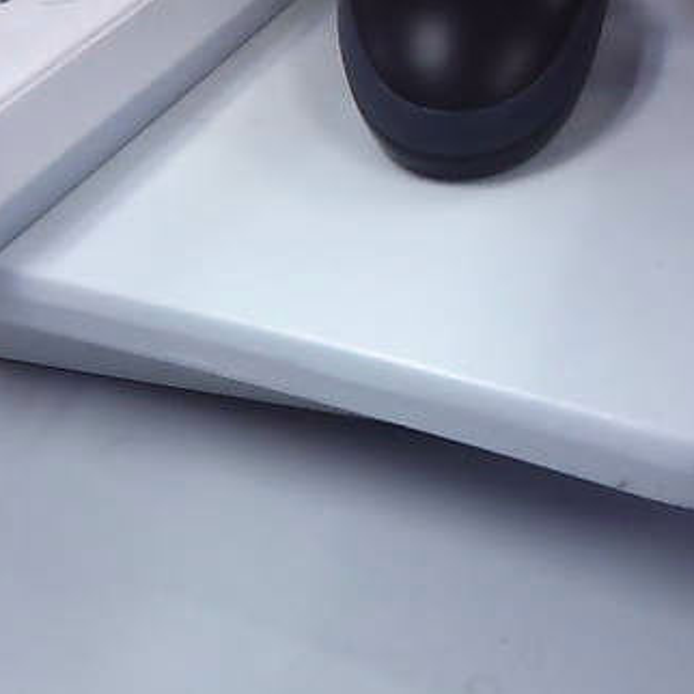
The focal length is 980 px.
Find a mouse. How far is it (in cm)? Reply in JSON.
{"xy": [473, 61], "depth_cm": 20.1}
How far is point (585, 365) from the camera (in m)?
0.171
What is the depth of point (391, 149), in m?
0.210
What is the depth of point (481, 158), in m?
0.205
